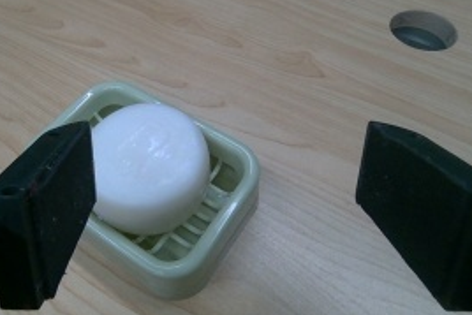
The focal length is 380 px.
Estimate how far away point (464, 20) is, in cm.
30.5
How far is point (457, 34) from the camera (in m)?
0.296
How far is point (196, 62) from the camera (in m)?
0.295
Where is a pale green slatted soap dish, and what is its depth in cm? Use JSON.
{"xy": [171, 259], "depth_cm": 18.8}
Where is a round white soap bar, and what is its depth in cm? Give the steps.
Location: (150, 146)
Opposite edges: (149, 104), (152, 232)
Span in the image = √((152 − 149)² + (232 − 104)²) = 128 px
Physical span ≈ 6.5 cm
Depth = focal length × physical span ÷ span in the image = 380 × 6.5 ÷ 128 = 19.3 cm
